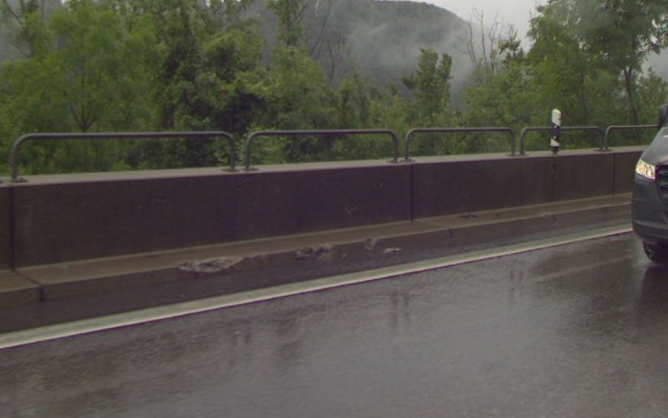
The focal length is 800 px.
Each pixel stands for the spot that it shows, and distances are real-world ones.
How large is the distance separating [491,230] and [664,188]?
2.65 m

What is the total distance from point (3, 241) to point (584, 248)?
5987 mm

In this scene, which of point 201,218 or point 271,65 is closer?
point 201,218

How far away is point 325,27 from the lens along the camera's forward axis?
2831 centimetres

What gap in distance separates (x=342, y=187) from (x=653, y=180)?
335 centimetres

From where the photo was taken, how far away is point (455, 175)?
10.7 metres

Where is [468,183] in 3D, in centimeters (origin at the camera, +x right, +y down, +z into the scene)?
(180, -33, 1078)

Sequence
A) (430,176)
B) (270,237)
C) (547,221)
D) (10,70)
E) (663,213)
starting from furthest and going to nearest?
(10,70) > (547,221) > (430,176) > (270,237) > (663,213)

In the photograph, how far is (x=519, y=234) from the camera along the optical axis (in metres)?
9.98

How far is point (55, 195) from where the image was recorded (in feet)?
23.1

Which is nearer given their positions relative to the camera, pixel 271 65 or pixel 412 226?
pixel 412 226

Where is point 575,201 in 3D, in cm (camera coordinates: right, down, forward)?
(371, -12, 1243)

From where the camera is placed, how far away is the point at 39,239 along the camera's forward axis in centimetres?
698

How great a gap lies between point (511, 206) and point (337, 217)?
3307 mm

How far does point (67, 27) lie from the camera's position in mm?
11702

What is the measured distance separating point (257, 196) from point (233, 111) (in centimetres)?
822

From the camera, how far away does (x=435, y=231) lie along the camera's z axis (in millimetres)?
9483

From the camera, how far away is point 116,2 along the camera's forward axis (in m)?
12.4

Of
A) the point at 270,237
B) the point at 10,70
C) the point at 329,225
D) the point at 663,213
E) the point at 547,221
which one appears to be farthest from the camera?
the point at 10,70

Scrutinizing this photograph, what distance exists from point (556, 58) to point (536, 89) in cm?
113

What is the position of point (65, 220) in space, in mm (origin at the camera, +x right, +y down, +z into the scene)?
(-2380, 94, 7110)

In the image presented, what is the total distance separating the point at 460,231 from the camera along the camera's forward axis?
9781 mm

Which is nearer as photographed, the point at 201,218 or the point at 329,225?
the point at 201,218
